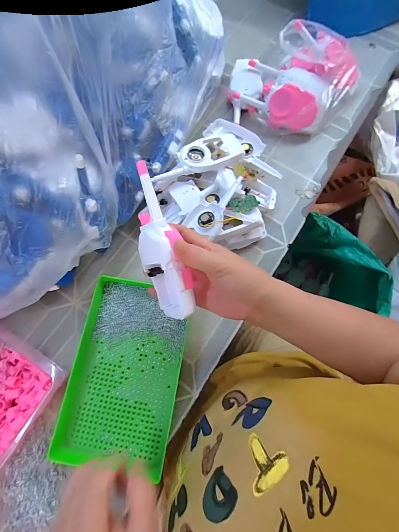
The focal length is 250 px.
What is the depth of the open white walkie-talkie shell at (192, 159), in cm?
41.1
